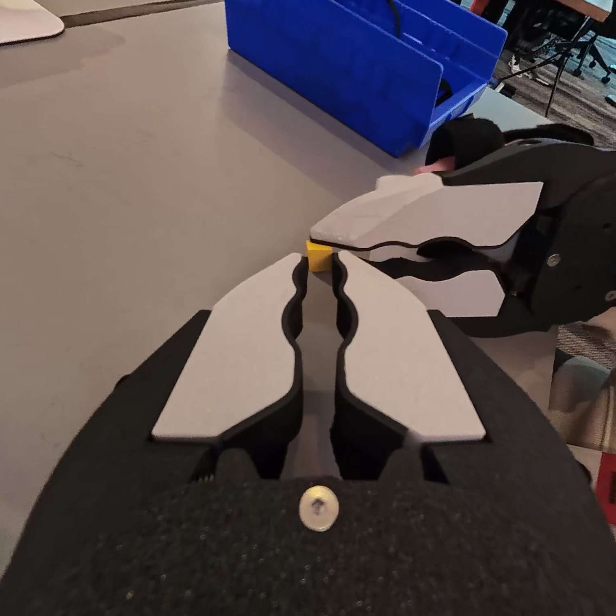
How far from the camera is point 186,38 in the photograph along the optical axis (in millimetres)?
382

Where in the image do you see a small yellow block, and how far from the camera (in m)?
(316, 259), 0.139 m

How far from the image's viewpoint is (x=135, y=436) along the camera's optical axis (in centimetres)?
6.7

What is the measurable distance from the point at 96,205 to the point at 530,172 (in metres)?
0.270

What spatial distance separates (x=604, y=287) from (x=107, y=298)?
0.270 metres

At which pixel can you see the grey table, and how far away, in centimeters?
[102, 186], 24.9 centimeters

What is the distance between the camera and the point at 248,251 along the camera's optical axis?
0.816 ft

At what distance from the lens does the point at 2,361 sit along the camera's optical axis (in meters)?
0.182

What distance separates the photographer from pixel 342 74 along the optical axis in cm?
31.9

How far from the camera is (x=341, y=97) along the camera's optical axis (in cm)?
34.0

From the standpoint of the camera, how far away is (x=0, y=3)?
328 mm

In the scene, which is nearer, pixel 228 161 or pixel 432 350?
pixel 432 350

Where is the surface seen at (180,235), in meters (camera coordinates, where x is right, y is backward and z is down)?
(-0.093, -0.243, -0.056)

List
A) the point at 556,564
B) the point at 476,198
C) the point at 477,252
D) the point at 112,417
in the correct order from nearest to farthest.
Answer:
1. the point at 556,564
2. the point at 112,417
3. the point at 476,198
4. the point at 477,252

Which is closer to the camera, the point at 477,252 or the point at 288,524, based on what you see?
the point at 288,524

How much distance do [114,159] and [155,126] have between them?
2.27 inches

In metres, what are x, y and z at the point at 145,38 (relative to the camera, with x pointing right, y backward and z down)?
(-0.188, -0.363, -0.316)

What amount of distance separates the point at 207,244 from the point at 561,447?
0.759 ft

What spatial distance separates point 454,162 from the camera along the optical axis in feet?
0.487

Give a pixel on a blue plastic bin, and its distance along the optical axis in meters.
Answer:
(335, 59), 0.313 meters
